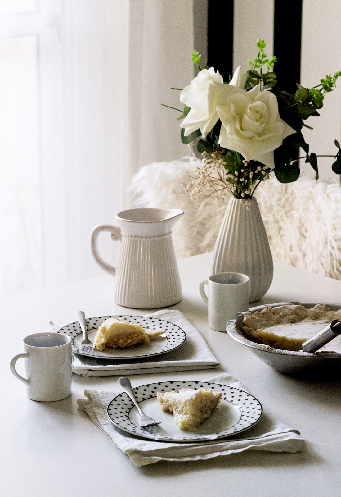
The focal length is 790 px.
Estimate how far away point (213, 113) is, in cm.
124.8
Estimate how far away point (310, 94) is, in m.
1.264
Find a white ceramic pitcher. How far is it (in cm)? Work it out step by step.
Pixel: (143, 258)
Opposite edges: (138, 208), (148, 308)
Apparent size = sqrt((148 - 138)^2 + (308 - 208)^2) = 100 px
True size: about 16.8 cm
Depth = focal length * true size / apparent size = 790 * 16.8 / 100 = 132.7 cm
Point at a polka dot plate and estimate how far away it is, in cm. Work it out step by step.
Pixel: (168, 431)
Opposite edges: (106, 411), (261, 413)
Apparent size = sqrt((261 - 106)^2 + (413 - 411)^2) = 155 px
True size: about 19.5 cm
Depth = focal length * true size / apparent size = 790 * 19.5 / 155 = 99.4 cm
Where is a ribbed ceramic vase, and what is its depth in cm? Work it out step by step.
Pixel: (244, 246)
Opposite edges: (233, 197), (255, 300)
Apparent size = sqrt((255 - 233)^2 + (300 - 197)^2) = 105 px
True size: about 18.1 cm
Depth = focal length * true size / apparent size = 790 * 18.1 / 105 = 136.2 cm
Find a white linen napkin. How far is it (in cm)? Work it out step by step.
Pixel: (197, 450)
Opposite edges: (94, 422), (302, 440)
Apparent size = sqrt((302 - 94)^2 + (440 - 422)^2) = 209 px
True size: about 25.2 cm
Depth = focal length * true size / apparent size = 790 * 25.2 / 209 = 95.3 cm
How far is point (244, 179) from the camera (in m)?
1.329
